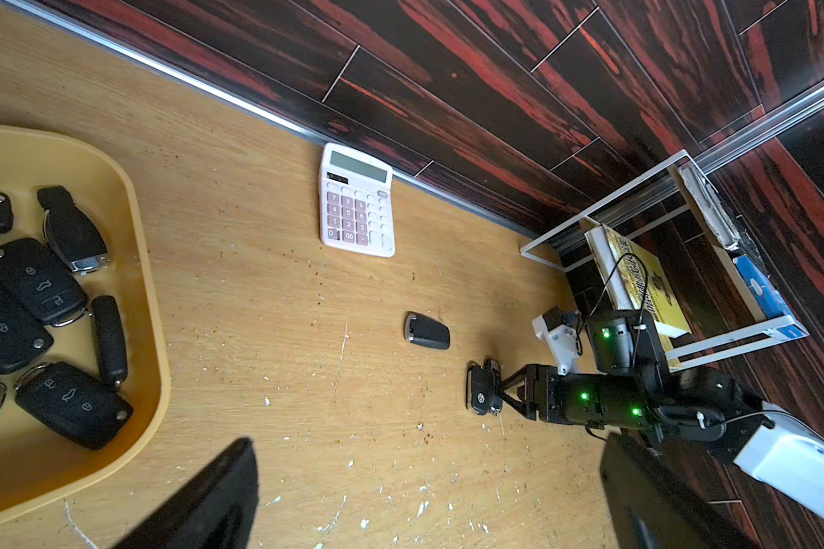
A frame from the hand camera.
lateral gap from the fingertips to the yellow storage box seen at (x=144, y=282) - left: 22.2 cm
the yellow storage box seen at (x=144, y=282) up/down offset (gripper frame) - down: 6.1 cm
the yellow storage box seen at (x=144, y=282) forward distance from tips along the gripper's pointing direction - 17.9 cm
